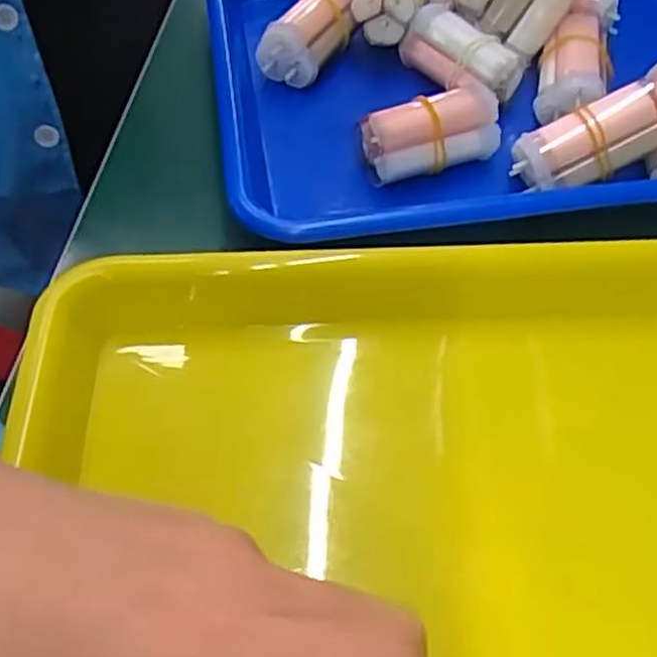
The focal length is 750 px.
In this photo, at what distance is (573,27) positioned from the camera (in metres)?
0.391

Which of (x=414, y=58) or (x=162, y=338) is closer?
(x=162, y=338)

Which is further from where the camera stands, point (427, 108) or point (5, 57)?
point (5, 57)

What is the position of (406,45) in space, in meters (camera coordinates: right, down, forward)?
(0.043, -0.154, 0.397)

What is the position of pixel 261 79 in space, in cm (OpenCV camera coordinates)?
(-3.8, -14.1, 41.2)

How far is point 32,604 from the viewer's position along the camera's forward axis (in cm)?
18.1

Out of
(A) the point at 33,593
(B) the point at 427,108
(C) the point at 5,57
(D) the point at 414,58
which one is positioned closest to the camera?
(A) the point at 33,593

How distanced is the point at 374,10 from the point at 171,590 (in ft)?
1.031

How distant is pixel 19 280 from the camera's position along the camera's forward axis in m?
0.854

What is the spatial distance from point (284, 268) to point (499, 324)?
9.5 cm

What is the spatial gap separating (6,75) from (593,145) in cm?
50.0

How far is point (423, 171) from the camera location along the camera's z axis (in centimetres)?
35.9

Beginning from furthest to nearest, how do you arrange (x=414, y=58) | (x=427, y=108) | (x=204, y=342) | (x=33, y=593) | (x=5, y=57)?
1. (x=5, y=57)
2. (x=414, y=58)
3. (x=427, y=108)
4. (x=204, y=342)
5. (x=33, y=593)

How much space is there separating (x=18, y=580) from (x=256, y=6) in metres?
0.391

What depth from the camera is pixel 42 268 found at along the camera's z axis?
816mm

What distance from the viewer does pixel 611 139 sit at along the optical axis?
334 millimetres

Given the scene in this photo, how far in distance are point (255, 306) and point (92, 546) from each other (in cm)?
13.1

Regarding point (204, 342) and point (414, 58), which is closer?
point (204, 342)

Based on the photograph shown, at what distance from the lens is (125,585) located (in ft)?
0.618

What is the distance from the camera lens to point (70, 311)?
0.302 meters

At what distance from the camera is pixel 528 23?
0.392 m

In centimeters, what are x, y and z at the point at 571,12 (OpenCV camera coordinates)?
(13.0, -16.9, 39.0)

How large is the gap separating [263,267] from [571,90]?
0.185 meters
